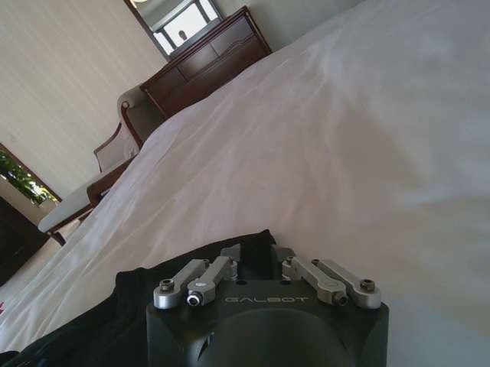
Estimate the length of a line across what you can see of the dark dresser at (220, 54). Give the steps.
Physical span ≈ 111.5 cm
Endpoints: (152, 100), (258, 29)
Span in the image = sqrt((258 - 152)^2 + (100 - 29)^2) = 128 px
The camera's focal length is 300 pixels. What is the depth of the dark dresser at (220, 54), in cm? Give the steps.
Distance = focal length * physical span / span in the image = 300 * 111.5 / 128 = 261.3 cm
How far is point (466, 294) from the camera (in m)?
0.138
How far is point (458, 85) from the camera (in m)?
0.250
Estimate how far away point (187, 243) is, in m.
0.309
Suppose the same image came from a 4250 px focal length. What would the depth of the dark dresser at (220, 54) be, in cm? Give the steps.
Distance = focal length * physical span / span in the image = 4250 * 111.5 / 128 = 3702.1 cm
